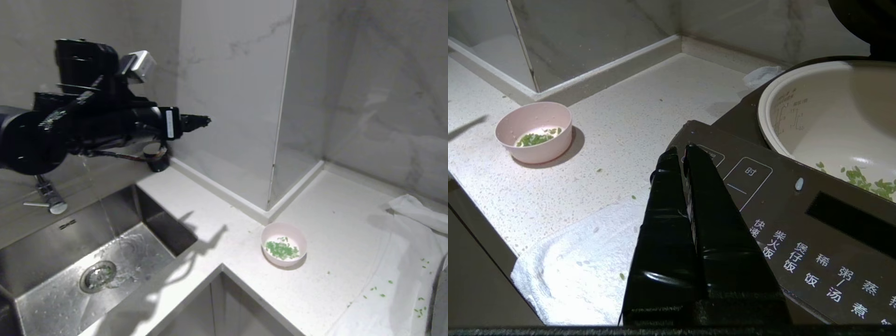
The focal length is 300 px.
The depth of the white inner pot located at [866, 130] is 36 centimeters.
The distance from the camera to the white towel located at [587, 261] is 34 centimeters.
Compared with the rice cooker located at [829, 233], point [516, 84] is farther from the lens by 43 centimeters.
Point [886, 71] appears at a camera distance of 32 centimeters.
A straight line from the white towel located at [587, 261] to the white inner pot located at [866, 130] would be 36 centimeters long.
The image puts point [829, 119] at a depth of 36 centimeters.
